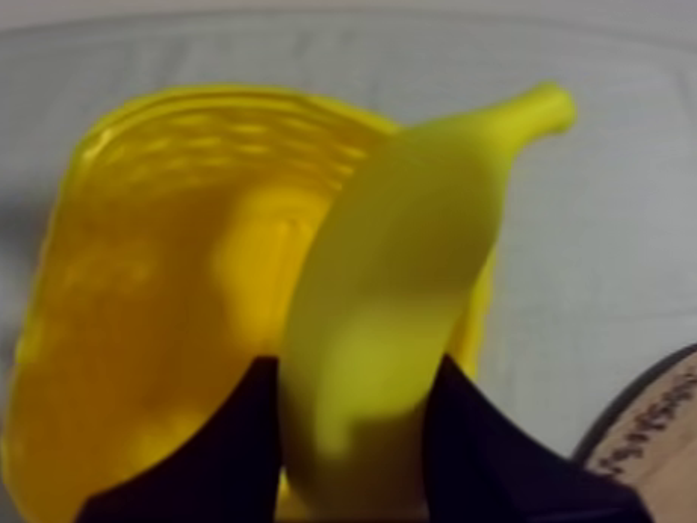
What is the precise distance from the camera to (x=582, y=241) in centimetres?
36.7

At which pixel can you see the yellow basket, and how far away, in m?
(144, 293), 0.304 m

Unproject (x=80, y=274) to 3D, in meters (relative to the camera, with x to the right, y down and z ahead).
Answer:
(-0.127, 0.006, 0.258)

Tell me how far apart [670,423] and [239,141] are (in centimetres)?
31.8

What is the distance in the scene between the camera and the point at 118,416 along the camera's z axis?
0.929ft

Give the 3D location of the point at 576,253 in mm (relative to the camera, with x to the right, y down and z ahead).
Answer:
(150, -6, 365)

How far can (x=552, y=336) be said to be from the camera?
13.93 inches

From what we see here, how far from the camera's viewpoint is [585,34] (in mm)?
398

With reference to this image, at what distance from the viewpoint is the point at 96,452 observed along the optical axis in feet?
0.852

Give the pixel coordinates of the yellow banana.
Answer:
[405, 286]

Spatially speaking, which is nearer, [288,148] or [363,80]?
[288,148]

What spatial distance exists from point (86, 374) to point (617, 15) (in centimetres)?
43.0

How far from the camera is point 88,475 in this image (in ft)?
0.815

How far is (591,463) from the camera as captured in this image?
1.055 feet

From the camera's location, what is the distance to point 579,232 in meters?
0.368

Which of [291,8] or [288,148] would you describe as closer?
[288,148]

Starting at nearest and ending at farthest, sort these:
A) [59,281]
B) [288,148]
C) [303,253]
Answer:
1. [59,281]
2. [288,148]
3. [303,253]

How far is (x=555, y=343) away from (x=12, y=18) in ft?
1.460

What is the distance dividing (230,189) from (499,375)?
19.6 cm
